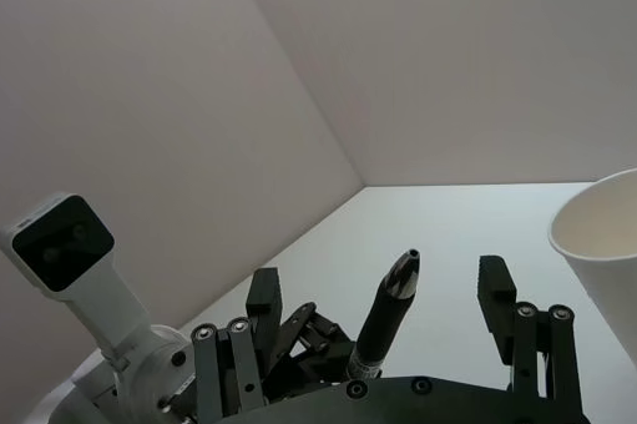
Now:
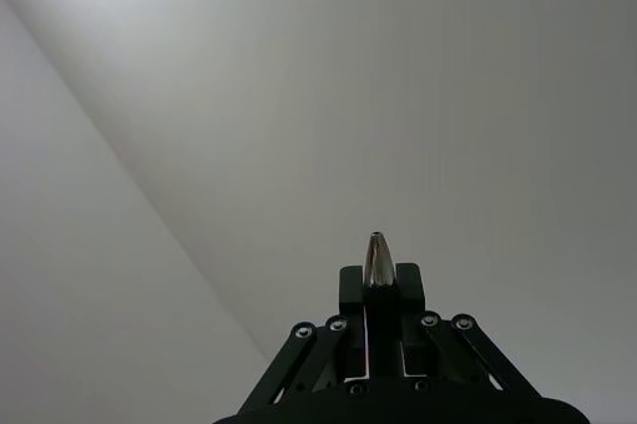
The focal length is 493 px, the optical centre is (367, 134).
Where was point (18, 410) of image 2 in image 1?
[110, 110]
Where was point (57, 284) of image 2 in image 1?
[136, 7]
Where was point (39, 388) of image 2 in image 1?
[125, 96]
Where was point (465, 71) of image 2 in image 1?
out of view
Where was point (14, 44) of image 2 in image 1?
out of view
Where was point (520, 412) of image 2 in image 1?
on the gripper
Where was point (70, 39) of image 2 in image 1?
out of view
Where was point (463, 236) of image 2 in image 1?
out of view
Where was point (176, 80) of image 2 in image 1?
out of view
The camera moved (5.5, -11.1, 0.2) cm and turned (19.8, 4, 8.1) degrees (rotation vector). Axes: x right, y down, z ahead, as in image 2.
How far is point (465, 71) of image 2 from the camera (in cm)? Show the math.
In image 1: out of view, so can't triangulate
Depth ~ 36.5 cm
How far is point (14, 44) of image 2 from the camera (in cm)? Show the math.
In image 1: out of view, so can't triangulate
Depth ~ 86.1 cm
